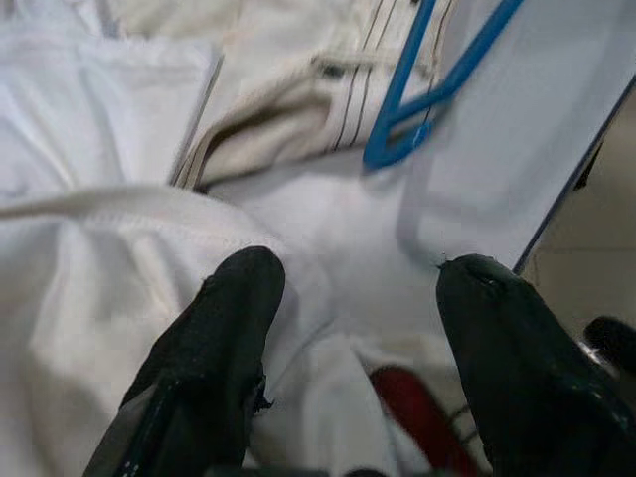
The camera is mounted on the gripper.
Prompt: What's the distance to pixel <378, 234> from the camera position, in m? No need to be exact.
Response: 0.15

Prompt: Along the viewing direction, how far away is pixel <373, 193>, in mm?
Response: 155

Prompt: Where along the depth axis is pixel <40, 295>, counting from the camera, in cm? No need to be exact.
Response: 10

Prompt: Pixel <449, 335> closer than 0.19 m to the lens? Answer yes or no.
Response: yes

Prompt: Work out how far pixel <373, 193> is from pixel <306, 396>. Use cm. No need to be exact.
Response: 8

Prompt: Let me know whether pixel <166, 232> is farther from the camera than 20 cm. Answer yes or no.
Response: no

